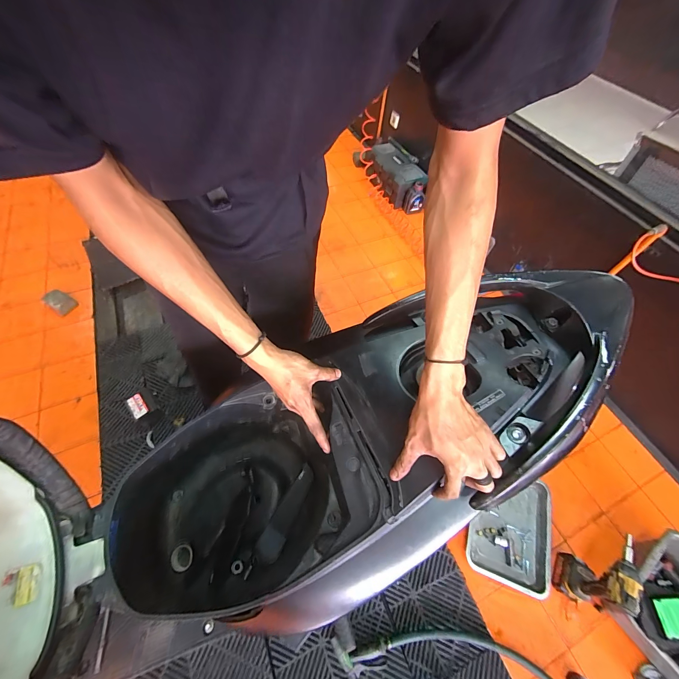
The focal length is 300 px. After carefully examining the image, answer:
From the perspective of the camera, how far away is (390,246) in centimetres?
173.2

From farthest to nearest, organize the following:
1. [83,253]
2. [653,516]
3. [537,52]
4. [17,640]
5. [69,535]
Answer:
[83,253] > [653,516] > [69,535] > [17,640] > [537,52]

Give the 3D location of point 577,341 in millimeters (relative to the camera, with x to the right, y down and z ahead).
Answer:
(353, 4, 447)

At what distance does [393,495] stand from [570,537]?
1.039 m

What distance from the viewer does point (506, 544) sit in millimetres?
975

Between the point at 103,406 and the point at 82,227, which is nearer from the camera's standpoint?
the point at 103,406

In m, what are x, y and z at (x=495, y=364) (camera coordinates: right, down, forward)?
(0.225, 0.036, 0.434)

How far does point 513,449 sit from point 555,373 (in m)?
0.137

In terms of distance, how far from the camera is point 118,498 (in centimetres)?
47.9

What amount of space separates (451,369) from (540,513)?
3.406 feet

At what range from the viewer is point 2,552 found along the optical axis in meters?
0.390

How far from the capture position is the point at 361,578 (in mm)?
416

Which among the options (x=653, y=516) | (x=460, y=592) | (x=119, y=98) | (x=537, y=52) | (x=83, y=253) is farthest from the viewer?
(x=83, y=253)

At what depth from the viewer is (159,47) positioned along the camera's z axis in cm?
17.7

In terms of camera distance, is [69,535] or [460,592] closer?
[69,535]

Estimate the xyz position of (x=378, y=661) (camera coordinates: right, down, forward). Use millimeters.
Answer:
(106, 879, 822)

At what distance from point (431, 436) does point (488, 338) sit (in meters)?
0.198

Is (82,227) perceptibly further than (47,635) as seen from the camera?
Yes

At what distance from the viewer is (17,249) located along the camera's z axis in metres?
1.519

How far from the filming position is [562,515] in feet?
3.477

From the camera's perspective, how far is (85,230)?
5.285 feet

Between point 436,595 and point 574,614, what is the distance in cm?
40.1

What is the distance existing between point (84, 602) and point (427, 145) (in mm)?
2308
